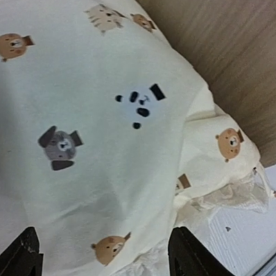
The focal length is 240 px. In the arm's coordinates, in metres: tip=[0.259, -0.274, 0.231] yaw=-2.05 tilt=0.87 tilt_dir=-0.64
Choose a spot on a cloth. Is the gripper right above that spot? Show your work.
Cloth: pixel (101, 165)
Spot straight below the gripper: (92, 233)
Error right in the picture ≈ 0.005 m
Error up in the picture ≈ 0.045 m
Picture right, in the arm's axes = (cos(yaw), sin(yaw)) = (cos(-2.05), sin(-2.05)) = (-0.461, -0.887)
Picture up, in the arm's axes = (-sin(yaw), cos(yaw)) = (0.887, -0.461)
Move = error right × picture right + error up × picture up = 0.005 × (-0.461, -0.887) + 0.045 × (0.887, -0.461) = (0.038, -0.025) m
Target = tip + move = (0.259, -0.274) + (0.038, -0.025) = (0.297, -0.299) m
Length of the move = √(0.038² + (-0.025)²) = 0.045 m
Lined up (within 0.02 m)? 0.045 ≥ 0.02, so no
